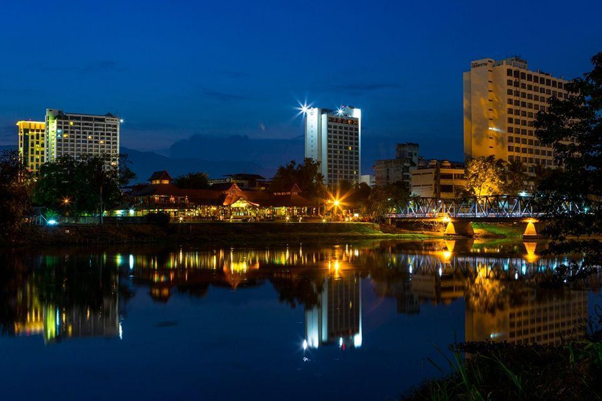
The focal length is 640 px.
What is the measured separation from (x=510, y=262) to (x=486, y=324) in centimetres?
2892

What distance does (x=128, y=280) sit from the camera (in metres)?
37.8

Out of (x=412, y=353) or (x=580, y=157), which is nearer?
(x=580, y=157)

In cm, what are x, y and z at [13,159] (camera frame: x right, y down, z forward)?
(-1602, -230, 3553)

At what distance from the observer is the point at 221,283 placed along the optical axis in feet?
121

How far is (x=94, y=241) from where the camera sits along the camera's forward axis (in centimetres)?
7011

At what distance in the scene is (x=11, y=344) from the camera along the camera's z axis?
20400 millimetres

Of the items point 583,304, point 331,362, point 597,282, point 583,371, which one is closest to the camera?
point 583,371

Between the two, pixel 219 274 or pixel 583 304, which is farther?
pixel 219 274

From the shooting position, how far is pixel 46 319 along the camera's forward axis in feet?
81.1

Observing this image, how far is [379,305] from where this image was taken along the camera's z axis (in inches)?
1155

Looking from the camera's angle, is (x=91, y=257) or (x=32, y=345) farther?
(x=91, y=257)

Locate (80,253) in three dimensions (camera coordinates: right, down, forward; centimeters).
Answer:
(-2005, 484, 5801)

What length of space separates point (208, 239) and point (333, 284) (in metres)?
43.1

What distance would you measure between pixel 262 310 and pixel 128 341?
7.75 m

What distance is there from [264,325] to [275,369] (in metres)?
6.73

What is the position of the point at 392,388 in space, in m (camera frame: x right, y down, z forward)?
(2.28, 4.71, 15.94)

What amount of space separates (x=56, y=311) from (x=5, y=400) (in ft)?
39.5

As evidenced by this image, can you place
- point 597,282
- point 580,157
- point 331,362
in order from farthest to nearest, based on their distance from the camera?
point 597,282, point 331,362, point 580,157

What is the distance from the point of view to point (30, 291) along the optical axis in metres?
32.0

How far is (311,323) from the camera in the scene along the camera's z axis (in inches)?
974

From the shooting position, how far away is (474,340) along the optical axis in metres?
21.2

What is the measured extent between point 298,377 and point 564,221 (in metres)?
8.00
